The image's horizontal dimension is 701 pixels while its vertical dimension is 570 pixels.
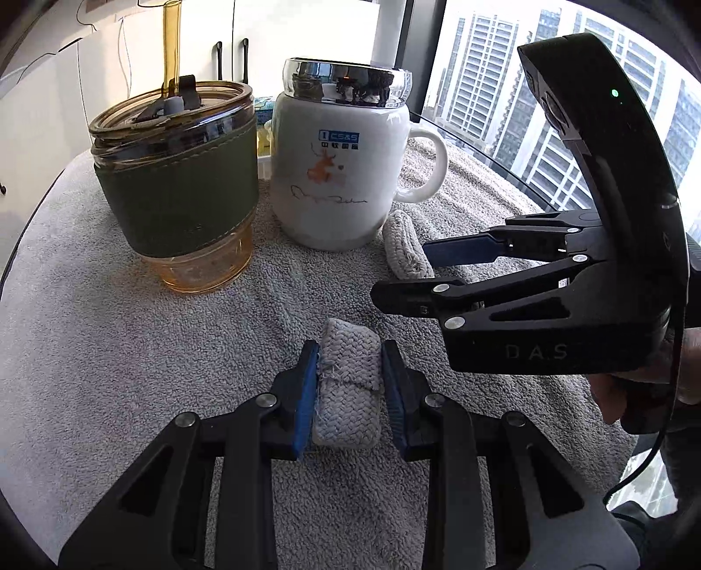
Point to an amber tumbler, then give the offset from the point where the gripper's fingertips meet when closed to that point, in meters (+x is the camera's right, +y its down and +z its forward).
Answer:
(180,184), offset (-0.067, -0.073, -0.042)

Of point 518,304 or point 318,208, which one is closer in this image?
point 518,304

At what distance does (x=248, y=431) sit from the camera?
63 mm

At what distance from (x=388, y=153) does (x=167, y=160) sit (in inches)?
4.45

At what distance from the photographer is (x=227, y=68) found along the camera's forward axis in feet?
1.423

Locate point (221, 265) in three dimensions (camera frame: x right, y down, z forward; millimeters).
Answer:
(-71, -8, 140)

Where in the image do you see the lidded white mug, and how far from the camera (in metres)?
[338,176], 0.139 metres

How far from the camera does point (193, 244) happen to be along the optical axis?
0.113 meters

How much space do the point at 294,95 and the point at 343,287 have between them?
0.382 ft

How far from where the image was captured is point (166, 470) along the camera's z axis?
0.156 ft

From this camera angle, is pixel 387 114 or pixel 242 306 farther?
pixel 242 306

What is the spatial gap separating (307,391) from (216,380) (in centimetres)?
5.9

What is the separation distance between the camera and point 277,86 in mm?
533

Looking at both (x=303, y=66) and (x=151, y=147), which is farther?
(x=303, y=66)

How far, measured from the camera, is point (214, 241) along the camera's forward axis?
12.0 cm

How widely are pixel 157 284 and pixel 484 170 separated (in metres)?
0.401

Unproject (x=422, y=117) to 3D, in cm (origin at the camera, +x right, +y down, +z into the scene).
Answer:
(16.2, -35.2, 49.5)

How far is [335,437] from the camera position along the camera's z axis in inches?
3.61

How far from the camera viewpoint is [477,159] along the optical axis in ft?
1.147
